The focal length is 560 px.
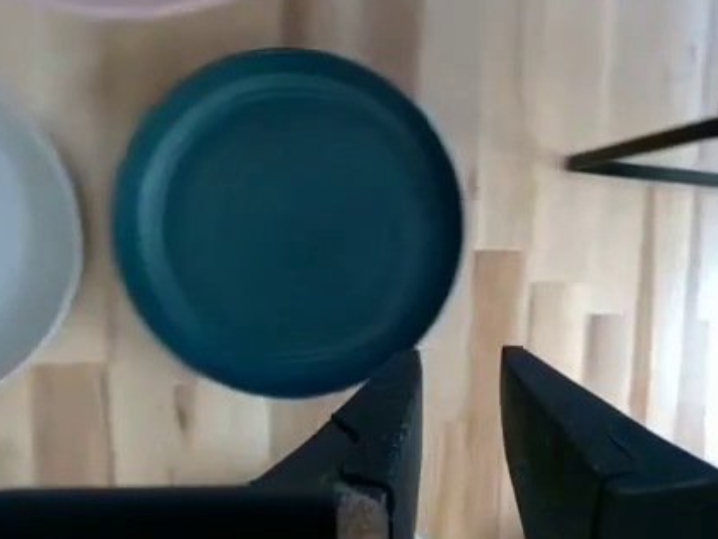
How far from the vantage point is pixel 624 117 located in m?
0.387

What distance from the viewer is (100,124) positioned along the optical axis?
0.327 metres

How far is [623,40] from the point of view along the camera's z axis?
0.382 meters

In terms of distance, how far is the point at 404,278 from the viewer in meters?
0.353

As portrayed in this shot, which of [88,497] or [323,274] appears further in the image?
[323,274]

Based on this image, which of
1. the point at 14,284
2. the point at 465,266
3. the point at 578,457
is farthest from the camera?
the point at 465,266

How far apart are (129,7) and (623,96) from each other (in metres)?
0.324

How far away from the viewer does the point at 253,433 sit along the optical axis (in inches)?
14.02

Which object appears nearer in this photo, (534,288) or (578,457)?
(578,457)

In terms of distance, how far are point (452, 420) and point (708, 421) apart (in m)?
0.221

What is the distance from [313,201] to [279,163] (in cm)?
3.0

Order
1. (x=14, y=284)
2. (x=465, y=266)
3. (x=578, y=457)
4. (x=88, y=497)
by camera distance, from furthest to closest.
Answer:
1. (x=465, y=266)
2. (x=14, y=284)
3. (x=578, y=457)
4. (x=88, y=497)

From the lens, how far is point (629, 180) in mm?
391

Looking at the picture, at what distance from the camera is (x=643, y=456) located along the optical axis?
6.1 cm

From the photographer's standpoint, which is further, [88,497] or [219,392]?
[219,392]

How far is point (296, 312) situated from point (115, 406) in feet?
0.389

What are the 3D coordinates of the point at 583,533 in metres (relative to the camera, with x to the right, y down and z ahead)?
(0.027, 0.032, 0.064)

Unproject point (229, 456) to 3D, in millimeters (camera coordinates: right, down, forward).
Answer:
(-80, 117, 354)

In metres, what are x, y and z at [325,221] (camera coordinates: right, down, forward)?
(-0.020, -0.029, 0.347)

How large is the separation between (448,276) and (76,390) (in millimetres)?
228

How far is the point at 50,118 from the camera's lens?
1.057 ft

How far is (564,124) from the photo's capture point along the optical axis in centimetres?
37.9

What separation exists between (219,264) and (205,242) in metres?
0.015
